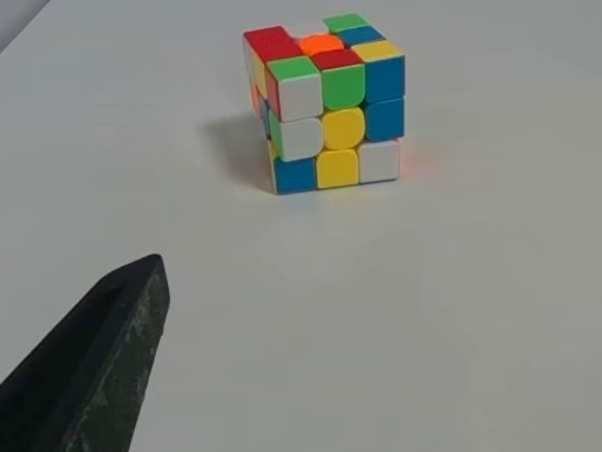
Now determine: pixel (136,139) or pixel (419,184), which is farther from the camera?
pixel (136,139)
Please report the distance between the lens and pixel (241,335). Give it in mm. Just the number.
283
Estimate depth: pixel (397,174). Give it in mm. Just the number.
356
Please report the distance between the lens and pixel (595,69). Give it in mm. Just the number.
427
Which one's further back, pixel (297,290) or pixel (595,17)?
pixel (595,17)
